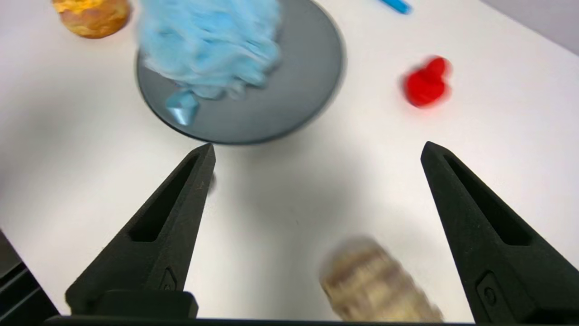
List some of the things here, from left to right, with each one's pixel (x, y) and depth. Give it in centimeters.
- light blue plastic bag: [211, 49], 26.4 cm
- gray plate: [307, 76], 34.3 cm
- brown woven object: [363, 283], 22.4 cm
- red plastic object: [424, 86], 31.8 cm

